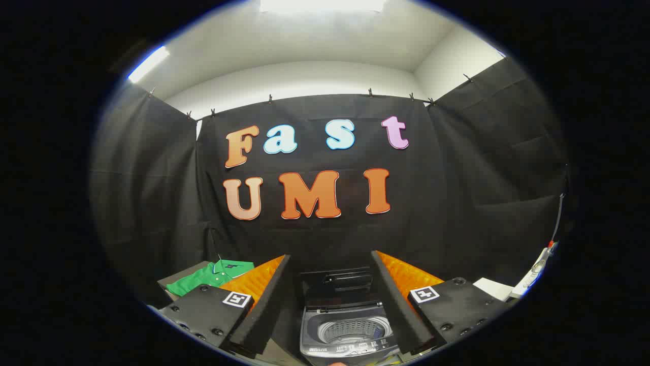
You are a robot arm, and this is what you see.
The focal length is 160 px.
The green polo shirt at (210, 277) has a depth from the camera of 360 mm.
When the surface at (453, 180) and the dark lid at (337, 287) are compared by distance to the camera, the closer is the dark lid at (337, 287).
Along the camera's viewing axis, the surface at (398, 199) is 1022 mm out.
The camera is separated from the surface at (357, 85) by 1203 mm.
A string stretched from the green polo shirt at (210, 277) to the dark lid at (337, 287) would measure 473 mm.
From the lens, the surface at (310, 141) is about 1051 mm away.
